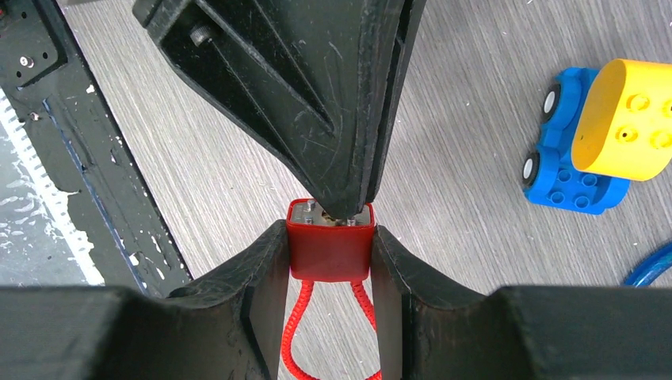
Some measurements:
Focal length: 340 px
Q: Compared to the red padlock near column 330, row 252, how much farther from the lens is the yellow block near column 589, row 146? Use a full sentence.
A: The distance from the camera to the yellow block near column 589, row 146 exceeds that to the red padlock near column 330, row 252 by 62 millimeters.
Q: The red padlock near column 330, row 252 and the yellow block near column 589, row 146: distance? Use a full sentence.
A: The direct distance between the red padlock near column 330, row 252 and the yellow block near column 589, row 146 works out to 168 millimeters.
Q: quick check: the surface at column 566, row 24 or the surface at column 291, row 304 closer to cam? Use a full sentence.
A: Checking the surface at column 566, row 24 against the surface at column 291, row 304, the one with less depth is the surface at column 566, row 24.
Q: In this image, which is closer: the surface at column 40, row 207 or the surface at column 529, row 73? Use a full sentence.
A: Looking at the surface at column 40, row 207 and the surface at column 529, row 73, the camera sits closer to the surface at column 529, row 73.
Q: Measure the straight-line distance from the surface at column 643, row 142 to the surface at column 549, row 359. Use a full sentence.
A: The segment joining the surface at column 643, row 142 and the surface at column 549, row 359 has a length of 206 millimeters.
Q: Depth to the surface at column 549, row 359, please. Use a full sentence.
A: Looking through the camera, the surface at column 549, row 359 is about 30 millimeters away.
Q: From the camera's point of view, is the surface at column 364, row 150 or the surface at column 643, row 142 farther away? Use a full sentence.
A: Of the surface at column 643, row 142 and the surface at column 364, row 150, the more distant from the viewpoint is the surface at column 643, row 142.
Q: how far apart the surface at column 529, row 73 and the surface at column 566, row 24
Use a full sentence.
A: Taking depth into account, the surface at column 529, row 73 and the surface at column 566, row 24 are 38 millimeters apart.
